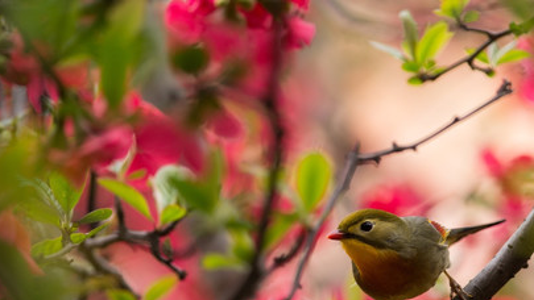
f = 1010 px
What depth does the camera see the tree branch located at column 438, row 132 at?
~19.9 in
